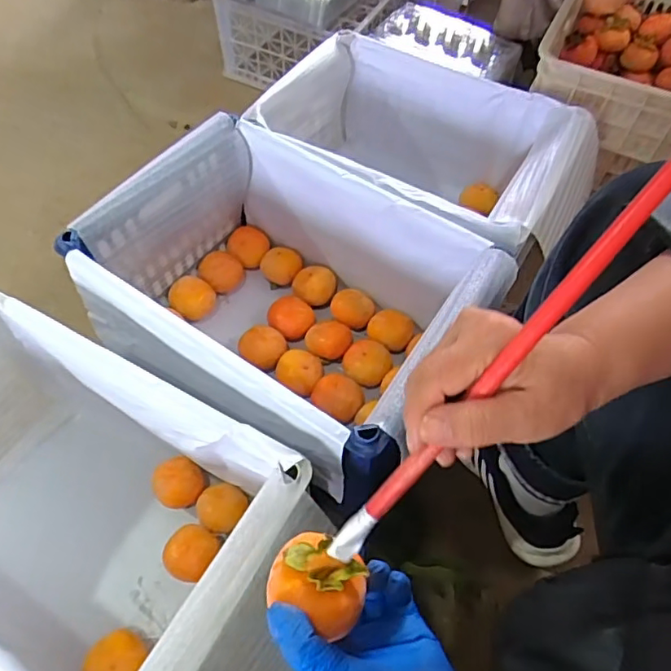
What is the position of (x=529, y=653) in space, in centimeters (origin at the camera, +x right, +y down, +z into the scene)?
(11.6, 19.1, 33.2)

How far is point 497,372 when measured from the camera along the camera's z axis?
26.6 centimetres

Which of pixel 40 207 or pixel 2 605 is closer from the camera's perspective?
pixel 2 605

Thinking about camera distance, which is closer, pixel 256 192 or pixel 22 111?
pixel 256 192

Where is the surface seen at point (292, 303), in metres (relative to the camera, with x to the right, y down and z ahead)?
(-0.063, -0.047, 0.814)

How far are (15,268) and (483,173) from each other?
0.82 m

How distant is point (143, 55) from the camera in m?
1.20

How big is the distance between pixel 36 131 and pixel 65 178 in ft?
0.49

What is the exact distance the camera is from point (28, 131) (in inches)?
43.79

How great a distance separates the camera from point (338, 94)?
943 millimetres

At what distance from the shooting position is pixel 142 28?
1.27 metres

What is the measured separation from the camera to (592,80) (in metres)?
0.80

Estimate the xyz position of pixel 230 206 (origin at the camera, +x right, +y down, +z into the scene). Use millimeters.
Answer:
(-157, -194, 831)

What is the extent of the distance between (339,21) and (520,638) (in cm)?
109.3

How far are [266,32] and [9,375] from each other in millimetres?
824

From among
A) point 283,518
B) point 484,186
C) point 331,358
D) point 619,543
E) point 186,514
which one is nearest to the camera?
point 619,543

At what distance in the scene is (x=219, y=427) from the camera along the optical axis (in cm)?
53.1

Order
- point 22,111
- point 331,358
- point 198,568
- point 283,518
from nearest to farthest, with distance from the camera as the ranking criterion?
point 283,518
point 198,568
point 331,358
point 22,111

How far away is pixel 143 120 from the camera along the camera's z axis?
112.7 centimetres

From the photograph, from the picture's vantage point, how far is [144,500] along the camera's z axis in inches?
26.98

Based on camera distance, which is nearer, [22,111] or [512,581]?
[512,581]

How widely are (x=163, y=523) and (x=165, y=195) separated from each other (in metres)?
0.41

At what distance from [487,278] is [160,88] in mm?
892
